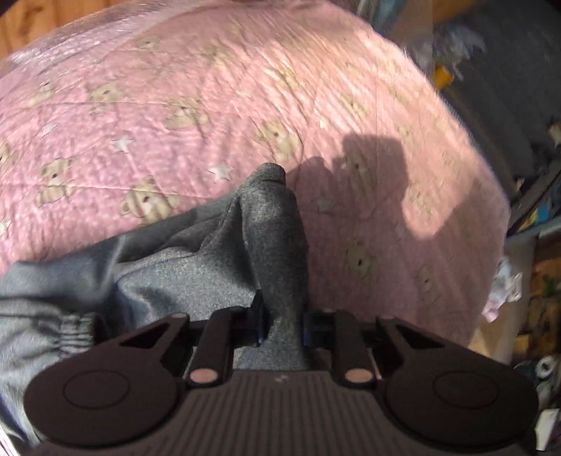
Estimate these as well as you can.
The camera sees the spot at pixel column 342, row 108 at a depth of 36.8 cm.
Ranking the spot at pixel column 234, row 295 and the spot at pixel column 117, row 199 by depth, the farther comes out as the spot at pixel column 117, row 199.
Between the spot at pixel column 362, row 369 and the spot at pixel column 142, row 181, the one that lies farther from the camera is the spot at pixel column 142, row 181.
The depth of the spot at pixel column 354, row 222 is 29.9 cm.
